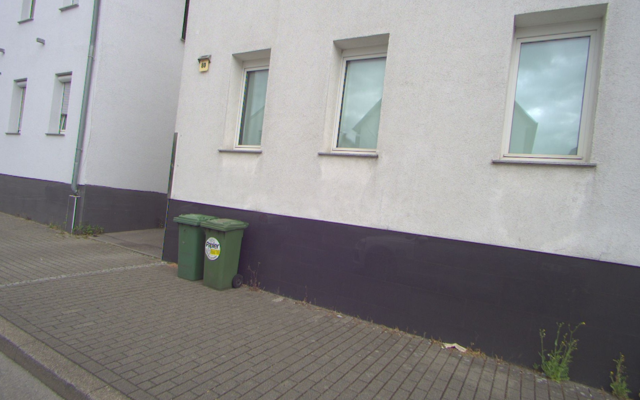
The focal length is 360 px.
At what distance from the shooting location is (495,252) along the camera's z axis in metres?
3.70

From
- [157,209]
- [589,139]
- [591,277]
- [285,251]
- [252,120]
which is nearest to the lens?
[591,277]

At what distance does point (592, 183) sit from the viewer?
339cm

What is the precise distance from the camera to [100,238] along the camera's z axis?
7.70 metres

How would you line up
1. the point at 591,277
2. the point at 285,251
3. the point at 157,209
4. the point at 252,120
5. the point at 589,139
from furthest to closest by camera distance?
the point at 157,209 → the point at 252,120 → the point at 285,251 → the point at 589,139 → the point at 591,277

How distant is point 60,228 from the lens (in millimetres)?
7621

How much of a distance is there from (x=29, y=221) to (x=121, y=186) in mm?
2619

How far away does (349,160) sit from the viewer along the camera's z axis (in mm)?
4572

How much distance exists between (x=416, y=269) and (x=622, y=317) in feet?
6.00

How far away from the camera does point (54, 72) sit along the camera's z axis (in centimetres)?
861

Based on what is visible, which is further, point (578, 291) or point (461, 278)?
point (461, 278)

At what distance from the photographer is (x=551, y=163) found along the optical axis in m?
3.75

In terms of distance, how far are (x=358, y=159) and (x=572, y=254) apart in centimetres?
240

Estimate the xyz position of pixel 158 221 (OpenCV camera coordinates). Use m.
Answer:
(-4.25, 0.56, 9.30)

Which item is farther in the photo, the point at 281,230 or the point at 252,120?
the point at 252,120

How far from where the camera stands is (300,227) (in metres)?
4.83

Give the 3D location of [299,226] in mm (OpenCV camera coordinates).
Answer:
(-284, 341, 4820)

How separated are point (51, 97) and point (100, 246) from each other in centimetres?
435

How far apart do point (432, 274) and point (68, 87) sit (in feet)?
30.8

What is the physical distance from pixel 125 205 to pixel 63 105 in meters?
2.85

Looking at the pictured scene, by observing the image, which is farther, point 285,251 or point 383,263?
point 285,251

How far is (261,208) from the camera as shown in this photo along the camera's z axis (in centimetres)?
519

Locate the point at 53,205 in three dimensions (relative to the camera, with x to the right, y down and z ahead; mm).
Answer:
(-6216, 131, 8210)
